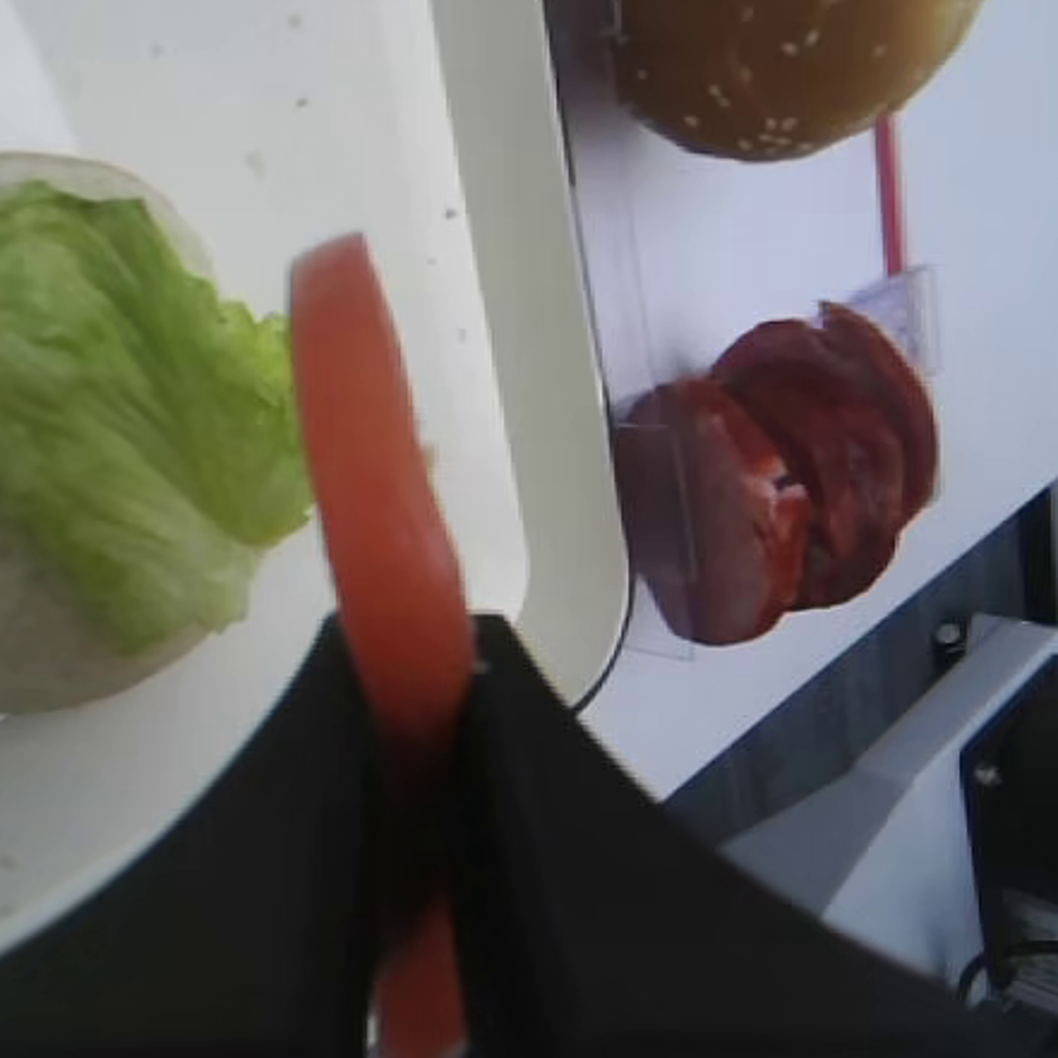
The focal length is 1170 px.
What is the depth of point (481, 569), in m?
0.27
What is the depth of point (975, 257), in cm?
42.4
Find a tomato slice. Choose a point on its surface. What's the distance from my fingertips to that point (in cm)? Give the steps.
Where the fingertips would meet: pixel (421, 697), depth ≈ 12.1 cm
Tomato slice: pixel (394, 564), depth ≈ 9.8 cm
Forward = object depth − fingertip depth = 9.8 − 12.1 = -2.3 cm
Right of the fingertips ≈ -0.2 cm
Down from the fingertips ≈ -1.6 cm
Total distance = √(forward² + right² + down²) = √((-2.3)² + (-0.2)² + (-1.6)²) = 2.8 cm
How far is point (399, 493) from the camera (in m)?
0.10
